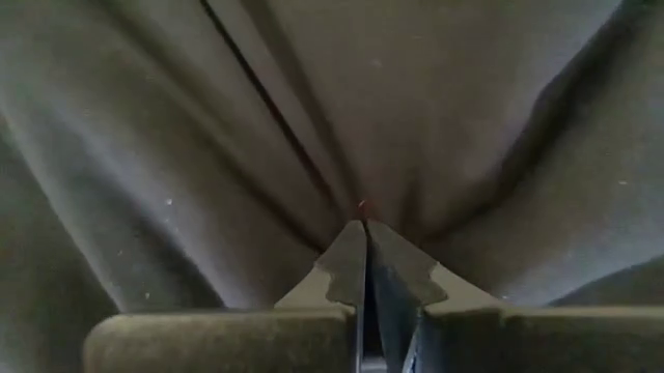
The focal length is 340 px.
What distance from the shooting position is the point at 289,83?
4.10 inches

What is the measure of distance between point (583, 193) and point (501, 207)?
25 mm

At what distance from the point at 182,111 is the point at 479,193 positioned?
0.099 meters

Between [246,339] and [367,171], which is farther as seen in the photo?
[367,171]

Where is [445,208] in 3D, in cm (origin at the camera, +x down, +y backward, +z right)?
(0.7, -11.0, 3.7)

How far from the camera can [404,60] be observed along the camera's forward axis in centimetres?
10.4

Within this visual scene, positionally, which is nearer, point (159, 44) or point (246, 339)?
point (246, 339)

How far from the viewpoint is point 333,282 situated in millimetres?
66

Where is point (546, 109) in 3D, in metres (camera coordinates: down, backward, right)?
(-0.026, -0.108, 0.069)

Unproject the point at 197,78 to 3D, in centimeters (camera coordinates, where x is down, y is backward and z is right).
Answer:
(-3.4, -10.4, -4.2)

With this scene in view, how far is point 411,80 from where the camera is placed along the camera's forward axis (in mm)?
105

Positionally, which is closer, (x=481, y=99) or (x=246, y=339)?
(x=246, y=339)

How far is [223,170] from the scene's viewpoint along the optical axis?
10.6cm

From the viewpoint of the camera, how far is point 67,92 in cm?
10.1

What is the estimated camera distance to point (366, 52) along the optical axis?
0.103 m

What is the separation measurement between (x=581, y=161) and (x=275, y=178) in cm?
9.9

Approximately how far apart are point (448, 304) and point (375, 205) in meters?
0.053

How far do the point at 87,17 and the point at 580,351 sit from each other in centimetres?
13.8

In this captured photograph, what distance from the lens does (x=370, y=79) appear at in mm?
105

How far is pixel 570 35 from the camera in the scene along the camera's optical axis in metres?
0.101
